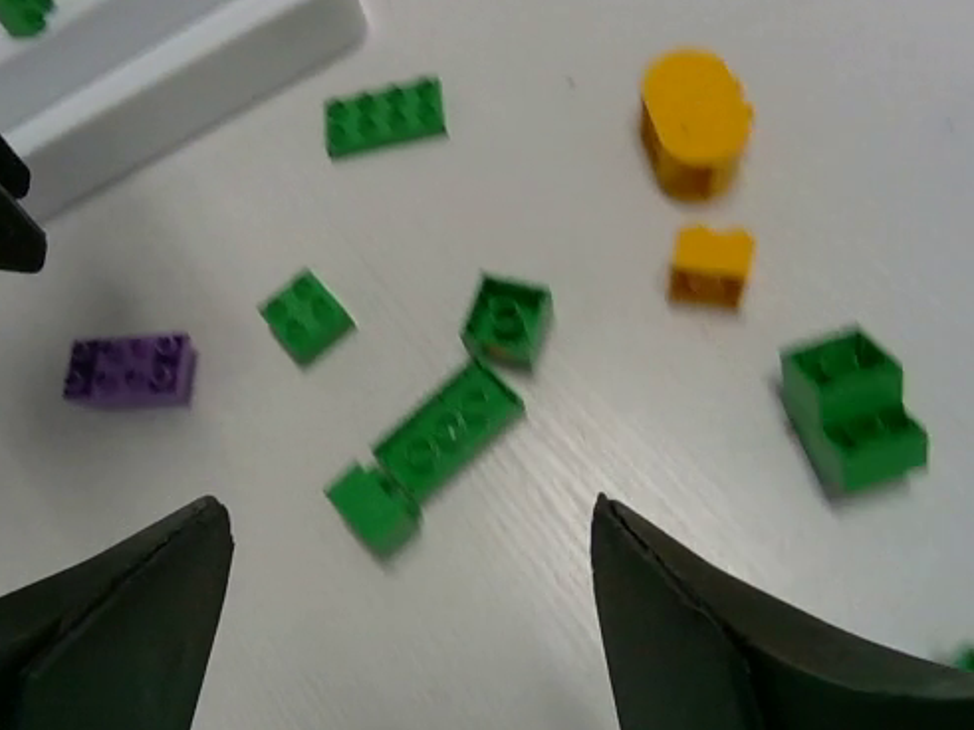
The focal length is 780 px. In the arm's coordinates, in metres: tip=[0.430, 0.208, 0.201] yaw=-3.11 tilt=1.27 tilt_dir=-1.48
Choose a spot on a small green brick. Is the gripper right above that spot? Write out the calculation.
Small green brick: at (308, 320)
Going straight down, the gripper lands at: (512, 633)
Error right in the image ~ -0.089 m
Error up in the image ~ 0.141 m
Image right, in the arm's axes = (cos(yaw), sin(yaw)) = (cos(-3.11), sin(-3.11)) = (-1.000, -0.032)
Image up, in the arm's axes = (-sin(yaw), cos(yaw)) = (0.032, -1.000)
Move = error right * image right + error up * image up = -0.089 * (-1.000, -0.032) + 0.141 * (0.032, -1.000) = (0.094, -0.138) m
Goal = tip + move = (0.430, 0.208) + (0.094, -0.138) = (0.524, 0.070) m
Distance to move = sqrt(0.094**2 + (-0.138)**2) = 0.167 m
Lined up (within 0.02 m)? 0.167 >= 0.02, so no
